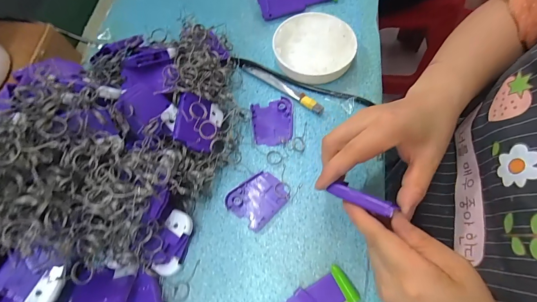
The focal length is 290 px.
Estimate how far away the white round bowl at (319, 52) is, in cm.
37.8
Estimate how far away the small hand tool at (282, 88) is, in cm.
36.8
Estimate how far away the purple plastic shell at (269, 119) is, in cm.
35.4
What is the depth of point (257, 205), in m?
0.32
